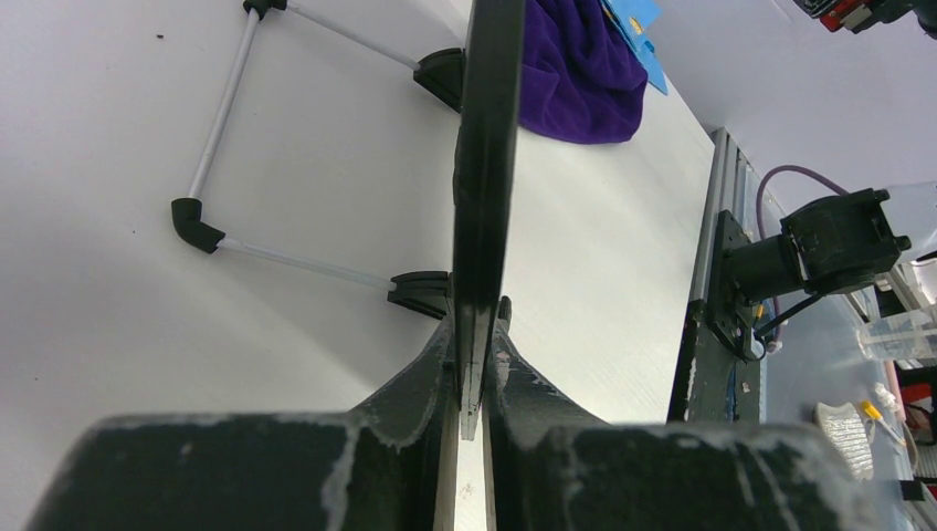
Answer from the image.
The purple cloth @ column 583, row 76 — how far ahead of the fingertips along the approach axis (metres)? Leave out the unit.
0.331
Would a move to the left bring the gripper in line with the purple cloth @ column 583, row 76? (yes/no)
no
